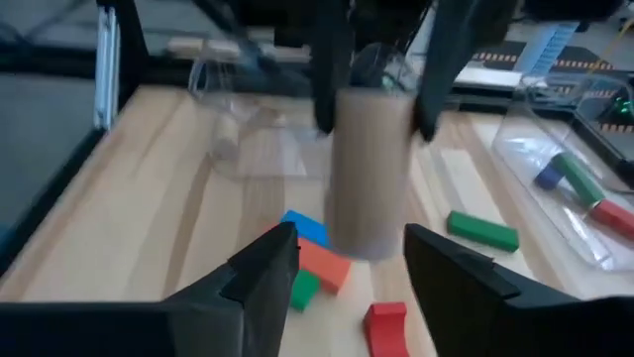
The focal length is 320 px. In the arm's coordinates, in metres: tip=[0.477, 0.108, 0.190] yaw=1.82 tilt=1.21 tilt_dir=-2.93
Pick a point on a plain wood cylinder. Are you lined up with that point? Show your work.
Plain wood cylinder: pixel (371, 170)
Going straight down, the gripper lands at: (345, 265)
Gap right in the image ~ 0.005 m
Gap up in the image ~ 0.016 m
Image right, in the arm's axes = (cos(yaw), sin(yaw)) = (cos(1.82), sin(1.82)) = (-0.247, 0.969)
Image up, in the arm's axes = (-sin(yaw), cos(yaw)) = (-0.969, -0.247)
Move = gap right * image right + gap up * image up = 0.005 * (-0.247, 0.969) + 0.016 * (-0.969, -0.247) = (-0.017, 0.001) m
Goal = tip + move = (0.477, 0.108) + (-0.017, 0.001) = (0.460, 0.109) m
Distance to move = sqrt((-0.017)**2 + 0.001**2) = 0.017 m
Lined up (within 0.02 m)? 0.017 < 0.02, so yes
